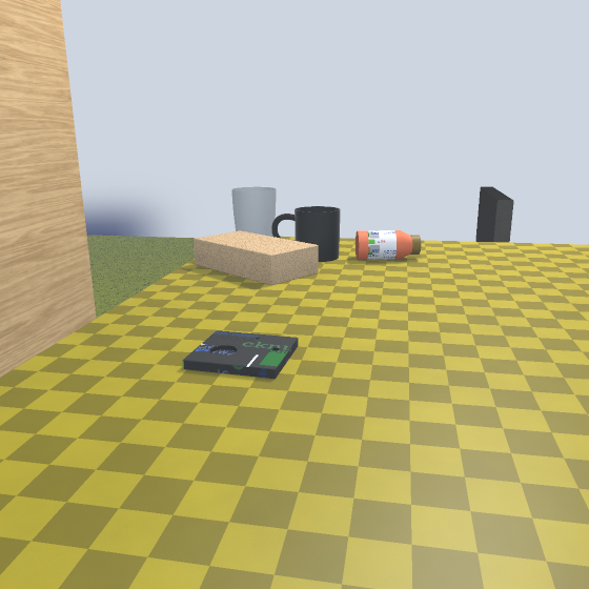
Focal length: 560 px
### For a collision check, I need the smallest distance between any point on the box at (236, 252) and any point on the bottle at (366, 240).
4 inches

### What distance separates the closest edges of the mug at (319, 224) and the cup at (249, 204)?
1 inch

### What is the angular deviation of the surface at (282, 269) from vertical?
0°

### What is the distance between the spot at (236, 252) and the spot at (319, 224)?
6 inches

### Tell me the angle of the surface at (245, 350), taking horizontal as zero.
0°

